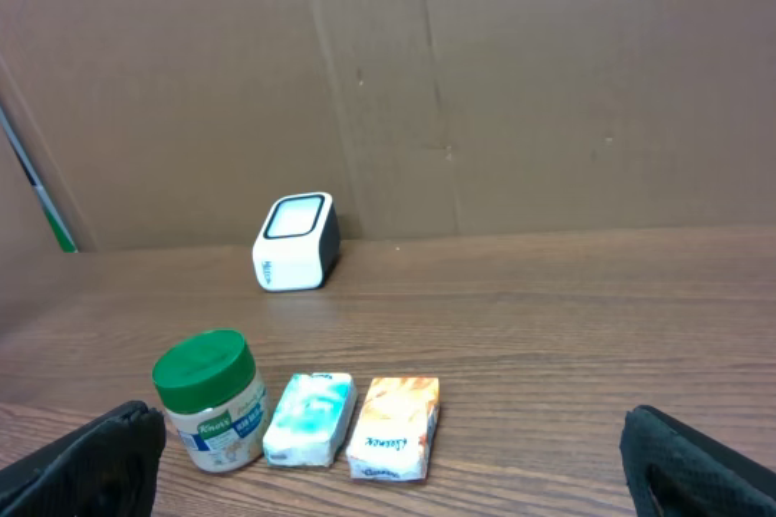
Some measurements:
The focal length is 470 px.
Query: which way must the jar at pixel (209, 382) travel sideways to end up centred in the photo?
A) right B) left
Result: A
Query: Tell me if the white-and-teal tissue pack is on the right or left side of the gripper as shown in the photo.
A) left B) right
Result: A
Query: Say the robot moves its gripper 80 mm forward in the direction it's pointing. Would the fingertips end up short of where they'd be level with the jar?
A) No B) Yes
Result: B
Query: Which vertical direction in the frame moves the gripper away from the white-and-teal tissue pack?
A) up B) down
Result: A
